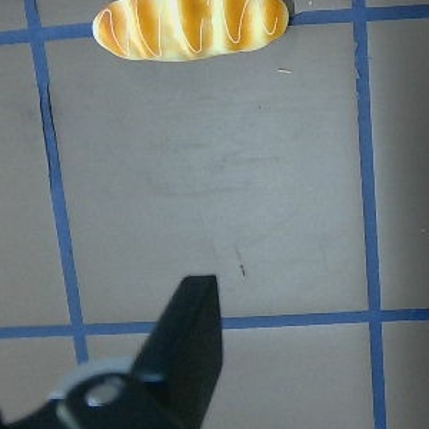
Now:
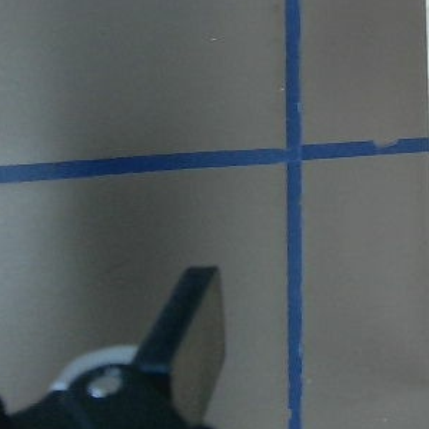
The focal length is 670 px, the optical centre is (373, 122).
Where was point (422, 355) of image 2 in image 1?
out of view
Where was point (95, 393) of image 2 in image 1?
on the gripper
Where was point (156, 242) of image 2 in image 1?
out of view
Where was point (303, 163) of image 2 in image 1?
out of view
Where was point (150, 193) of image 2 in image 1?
out of view
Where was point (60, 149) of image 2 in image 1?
out of view
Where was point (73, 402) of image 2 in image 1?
on the gripper
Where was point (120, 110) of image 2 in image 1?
out of view
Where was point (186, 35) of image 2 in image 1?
out of view
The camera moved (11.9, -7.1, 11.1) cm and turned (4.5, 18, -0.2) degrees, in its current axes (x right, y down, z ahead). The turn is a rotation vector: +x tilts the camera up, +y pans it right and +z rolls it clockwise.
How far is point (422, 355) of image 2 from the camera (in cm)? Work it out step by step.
In image 1: out of view, so can't triangulate
Depth ~ 47.4 cm
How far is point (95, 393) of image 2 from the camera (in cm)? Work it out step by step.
In image 1: it moves with the camera, so can't triangulate
Depth ~ 9.7 cm
